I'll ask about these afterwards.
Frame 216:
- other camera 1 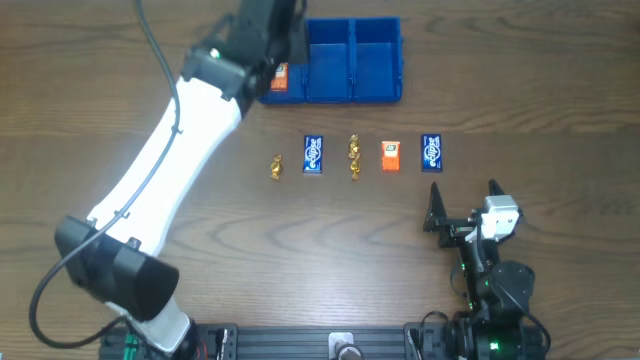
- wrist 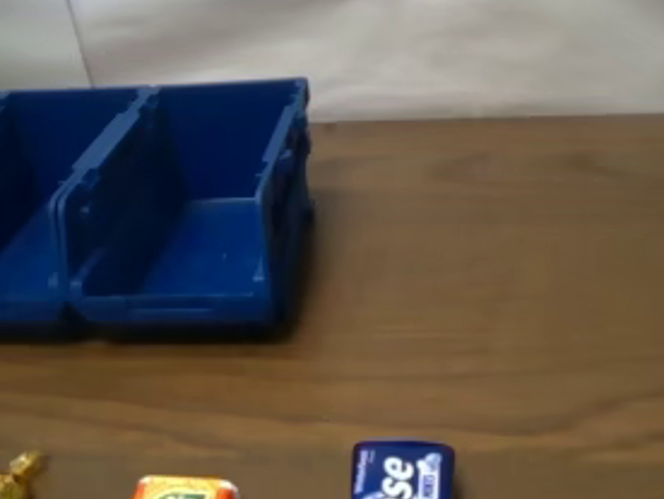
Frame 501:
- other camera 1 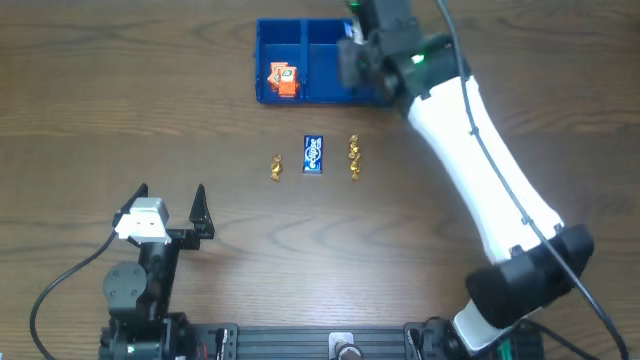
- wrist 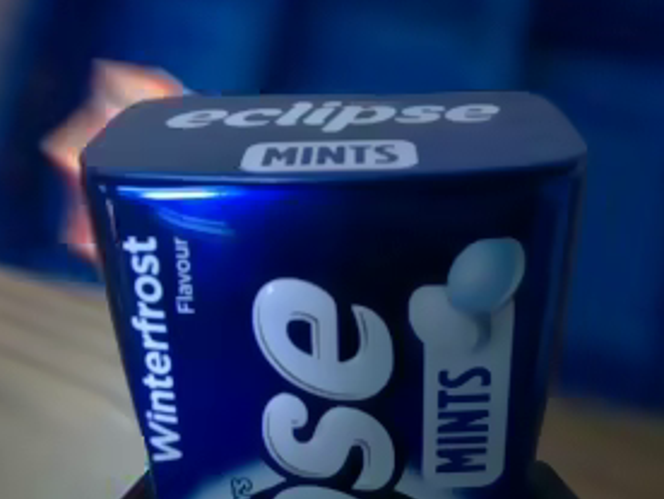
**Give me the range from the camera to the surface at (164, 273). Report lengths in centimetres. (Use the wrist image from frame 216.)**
44.7 centimeters.

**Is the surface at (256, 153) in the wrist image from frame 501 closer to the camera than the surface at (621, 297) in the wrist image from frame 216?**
Yes.

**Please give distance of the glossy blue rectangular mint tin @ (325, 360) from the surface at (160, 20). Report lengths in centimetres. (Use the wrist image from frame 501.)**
34.4 centimeters.

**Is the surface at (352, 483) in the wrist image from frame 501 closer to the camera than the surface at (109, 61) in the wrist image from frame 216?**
Yes.

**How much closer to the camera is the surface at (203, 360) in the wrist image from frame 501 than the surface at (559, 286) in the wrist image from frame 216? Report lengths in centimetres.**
35.0 centimeters.

